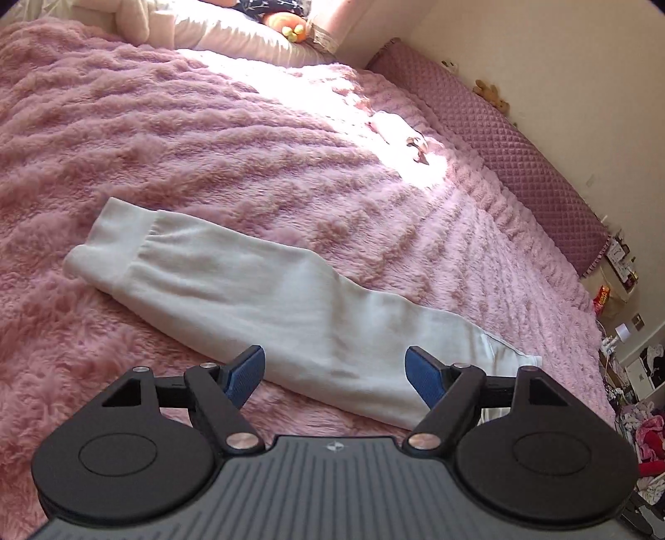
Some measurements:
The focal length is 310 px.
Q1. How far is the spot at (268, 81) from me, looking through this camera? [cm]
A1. 80.9cm

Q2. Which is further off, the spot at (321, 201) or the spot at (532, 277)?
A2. the spot at (532, 277)

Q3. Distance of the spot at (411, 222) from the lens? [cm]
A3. 61.8cm

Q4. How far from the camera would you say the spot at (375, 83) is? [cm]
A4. 142.4cm

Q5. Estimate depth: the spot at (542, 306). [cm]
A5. 89.9cm

